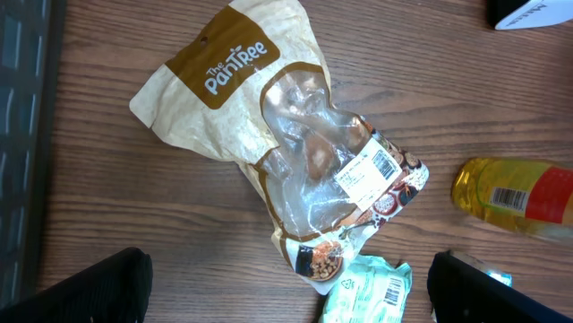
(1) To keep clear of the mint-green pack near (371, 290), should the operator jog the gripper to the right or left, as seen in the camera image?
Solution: left
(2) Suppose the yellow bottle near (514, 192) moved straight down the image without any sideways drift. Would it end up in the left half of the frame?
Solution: no
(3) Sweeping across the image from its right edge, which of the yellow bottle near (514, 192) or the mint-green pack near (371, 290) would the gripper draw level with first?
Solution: the yellow bottle
